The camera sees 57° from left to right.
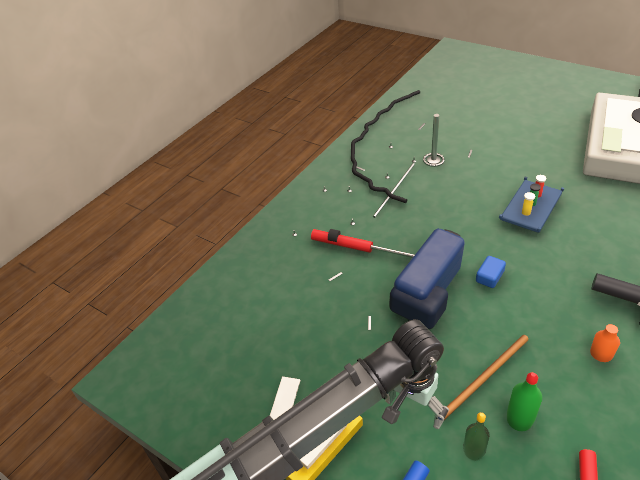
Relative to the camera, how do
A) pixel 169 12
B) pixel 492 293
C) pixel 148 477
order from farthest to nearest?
pixel 169 12, pixel 148 477, pixel 492 293

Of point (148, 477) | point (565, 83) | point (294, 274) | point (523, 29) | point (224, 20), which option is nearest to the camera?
point (294, 274)

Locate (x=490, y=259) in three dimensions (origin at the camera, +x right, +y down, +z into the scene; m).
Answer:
(0.505, 0.058, 1.740)

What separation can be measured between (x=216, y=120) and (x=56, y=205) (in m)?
1.211

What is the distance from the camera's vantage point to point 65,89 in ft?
10.019

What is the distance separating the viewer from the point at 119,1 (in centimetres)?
314.1

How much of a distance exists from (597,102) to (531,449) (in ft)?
4.666

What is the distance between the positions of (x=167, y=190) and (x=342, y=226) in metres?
1.800

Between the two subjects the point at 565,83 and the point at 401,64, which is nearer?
the point at 565,83

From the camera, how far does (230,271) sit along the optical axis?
185.5 centimetres

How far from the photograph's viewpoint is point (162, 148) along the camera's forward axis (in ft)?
12.381

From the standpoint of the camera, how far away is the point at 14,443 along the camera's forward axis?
235.1 cm

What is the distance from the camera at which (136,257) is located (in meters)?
3.068

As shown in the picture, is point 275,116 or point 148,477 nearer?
point 148,477

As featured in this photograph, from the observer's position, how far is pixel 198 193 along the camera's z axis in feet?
11.196

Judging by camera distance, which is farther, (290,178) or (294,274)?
(290,178)

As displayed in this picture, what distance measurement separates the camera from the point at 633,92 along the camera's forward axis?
94.36 inches

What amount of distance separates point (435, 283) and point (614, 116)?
1.077 metres

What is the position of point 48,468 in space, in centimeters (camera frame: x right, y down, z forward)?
(-104.6, 88.0, 226.3)

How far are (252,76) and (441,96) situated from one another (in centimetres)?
212.6

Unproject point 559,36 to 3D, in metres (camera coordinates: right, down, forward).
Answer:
(1.636, -1.390, 4.014)

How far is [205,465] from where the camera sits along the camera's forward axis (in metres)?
0.966

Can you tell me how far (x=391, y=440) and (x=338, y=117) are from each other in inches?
109.44
